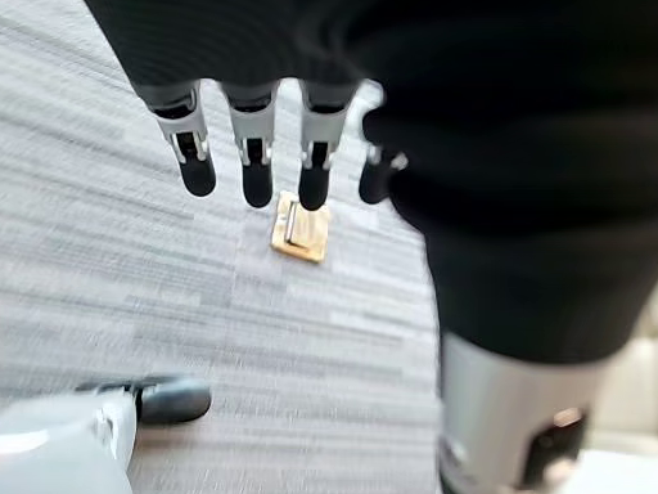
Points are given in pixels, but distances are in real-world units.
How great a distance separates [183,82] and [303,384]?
63.2 centimetres

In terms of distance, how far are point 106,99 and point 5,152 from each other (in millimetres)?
155

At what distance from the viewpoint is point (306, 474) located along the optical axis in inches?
25.09

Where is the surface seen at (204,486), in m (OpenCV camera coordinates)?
(-0.180, 0.348, 0.564)

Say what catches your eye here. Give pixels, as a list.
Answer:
- plate (300,227)

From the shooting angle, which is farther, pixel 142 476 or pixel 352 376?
pixel 352 376

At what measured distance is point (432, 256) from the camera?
0.061 m

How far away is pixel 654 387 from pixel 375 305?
0.578 metres

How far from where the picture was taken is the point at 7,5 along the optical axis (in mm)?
568

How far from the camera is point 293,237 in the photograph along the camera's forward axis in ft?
2.346

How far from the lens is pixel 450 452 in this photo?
0.070 m

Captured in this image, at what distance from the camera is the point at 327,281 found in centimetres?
73.0

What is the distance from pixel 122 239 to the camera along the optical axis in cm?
58.1

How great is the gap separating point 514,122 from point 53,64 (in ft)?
2.379

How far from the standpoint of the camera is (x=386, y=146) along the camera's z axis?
0.215 feet

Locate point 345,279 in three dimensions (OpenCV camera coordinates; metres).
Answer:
(0.030, 0.061, 0.748)

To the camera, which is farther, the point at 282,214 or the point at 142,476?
the point at 282,214

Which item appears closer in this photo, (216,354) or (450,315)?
(450,315)
